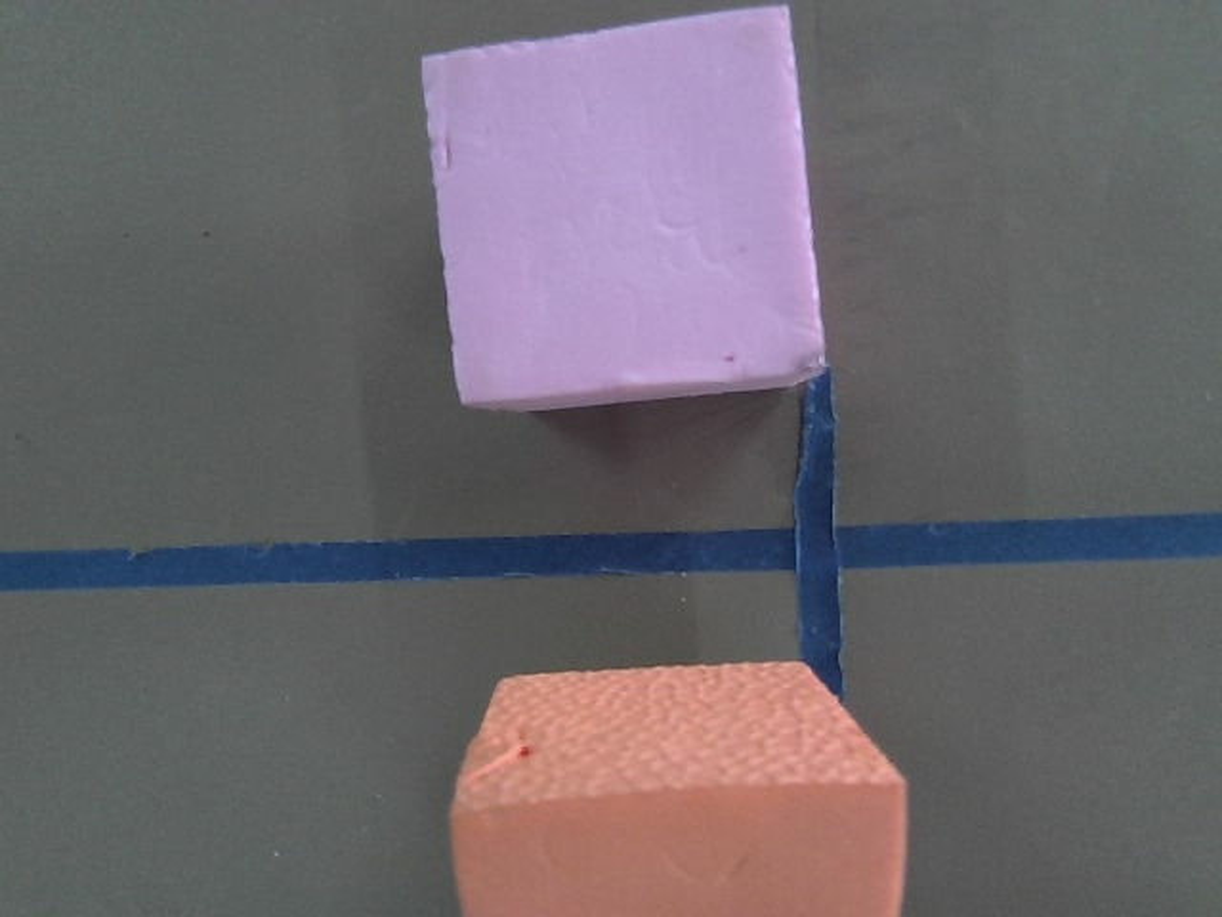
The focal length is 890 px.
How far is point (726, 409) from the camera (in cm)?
20.6
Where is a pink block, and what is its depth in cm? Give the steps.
Position in the image: (621, 167)
Edge pixels: (441, 232), (805, 193)
Size in pixels = √((805 - 441)² + (232 - 193)²) = 366 px
Real size ≈ 6.1 cm
Depth = focal length · real size / size in pixels = 890 · 6.1 / 366 = 14.8 cm
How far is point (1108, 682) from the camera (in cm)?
20.0
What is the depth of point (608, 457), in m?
0.208
